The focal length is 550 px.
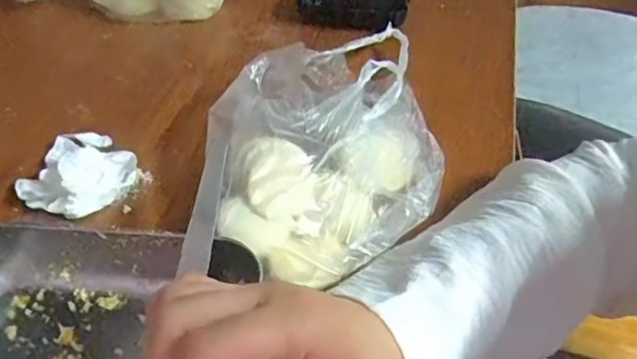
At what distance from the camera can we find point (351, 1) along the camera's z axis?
0.58 meters

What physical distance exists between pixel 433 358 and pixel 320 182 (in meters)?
0.14

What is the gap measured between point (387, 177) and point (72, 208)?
0.23 metres

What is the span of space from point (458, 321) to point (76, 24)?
48.4cm

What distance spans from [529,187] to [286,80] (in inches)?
8.28

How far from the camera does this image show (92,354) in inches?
13.08

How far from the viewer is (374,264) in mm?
341

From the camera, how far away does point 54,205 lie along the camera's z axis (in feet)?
1.29

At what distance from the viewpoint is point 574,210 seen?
332mm

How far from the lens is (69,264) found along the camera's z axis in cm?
35.7

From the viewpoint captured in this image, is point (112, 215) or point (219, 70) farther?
point (219, 70)

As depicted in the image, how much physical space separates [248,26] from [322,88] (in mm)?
138

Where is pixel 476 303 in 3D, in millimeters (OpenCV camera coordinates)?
(84, 66, 292)

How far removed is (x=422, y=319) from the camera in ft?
0.89

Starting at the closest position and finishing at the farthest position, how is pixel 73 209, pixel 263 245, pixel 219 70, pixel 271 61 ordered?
pixel 263 245
pixel 73 209
pixel 271 61
pixel 219 70

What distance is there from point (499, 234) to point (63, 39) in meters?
0.46

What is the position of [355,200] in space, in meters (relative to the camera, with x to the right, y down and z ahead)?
(0.025, 0.014, 0.376)

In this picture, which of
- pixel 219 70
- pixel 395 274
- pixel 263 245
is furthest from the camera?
pixel 219 70

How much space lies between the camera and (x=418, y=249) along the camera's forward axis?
12.92 inches

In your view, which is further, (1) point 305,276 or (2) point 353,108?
(2) point 353,108

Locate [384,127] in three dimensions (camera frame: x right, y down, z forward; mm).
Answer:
(50, -39, 414)

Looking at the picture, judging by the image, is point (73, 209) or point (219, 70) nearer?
point (73, 209)

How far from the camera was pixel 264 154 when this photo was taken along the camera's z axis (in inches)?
14.86
